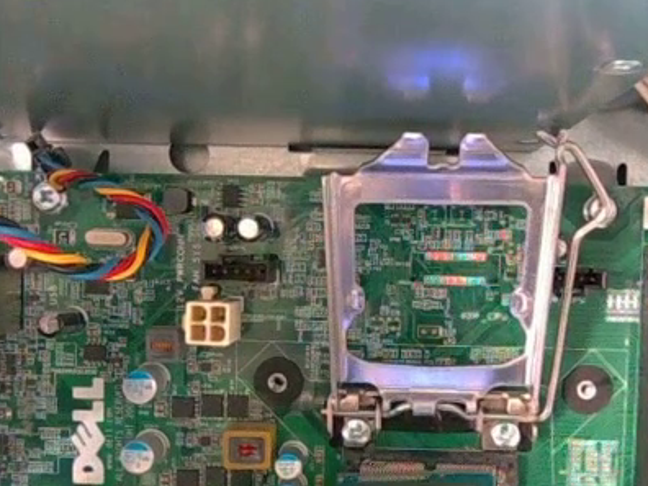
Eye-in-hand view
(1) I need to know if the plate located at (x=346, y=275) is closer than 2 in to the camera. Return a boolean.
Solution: False
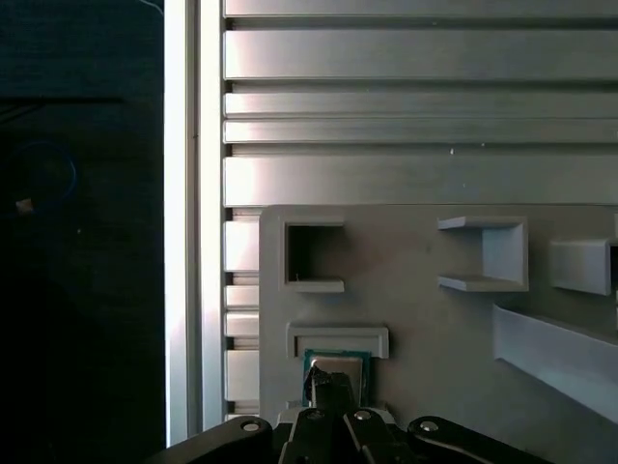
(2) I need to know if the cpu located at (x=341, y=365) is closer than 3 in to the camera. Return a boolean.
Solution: False
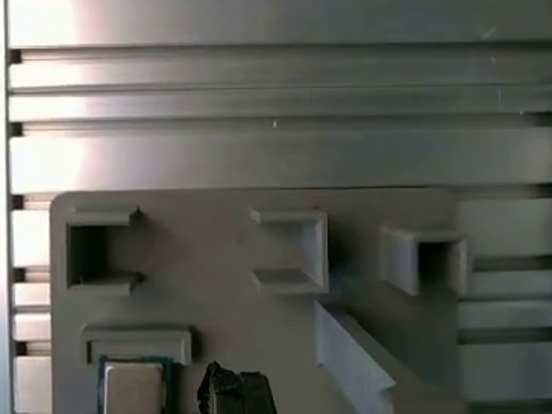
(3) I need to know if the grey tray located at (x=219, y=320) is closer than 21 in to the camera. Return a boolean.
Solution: True
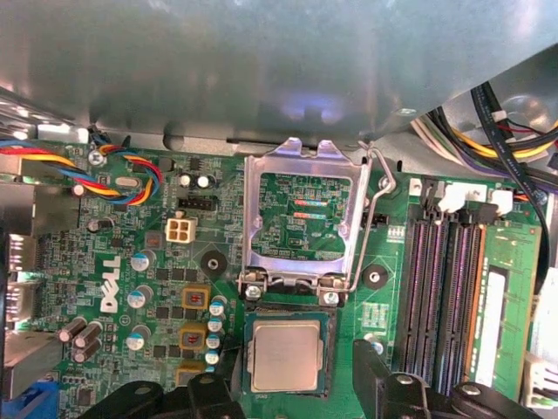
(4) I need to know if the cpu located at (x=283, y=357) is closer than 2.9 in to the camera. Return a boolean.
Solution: False
